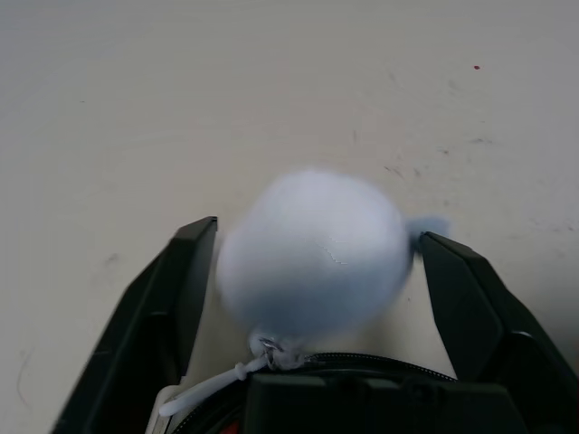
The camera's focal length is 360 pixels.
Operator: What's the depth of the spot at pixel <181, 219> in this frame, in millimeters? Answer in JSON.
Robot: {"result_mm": 228}
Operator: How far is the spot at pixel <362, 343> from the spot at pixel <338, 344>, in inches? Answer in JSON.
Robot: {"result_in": 0.6}
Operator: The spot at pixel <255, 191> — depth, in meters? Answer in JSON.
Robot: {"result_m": 0.233}
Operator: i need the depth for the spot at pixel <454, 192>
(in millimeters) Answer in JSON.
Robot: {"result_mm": 229}
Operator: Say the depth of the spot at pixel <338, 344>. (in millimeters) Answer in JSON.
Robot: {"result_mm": 193}
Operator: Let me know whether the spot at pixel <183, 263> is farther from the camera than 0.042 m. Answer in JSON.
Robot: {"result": true}
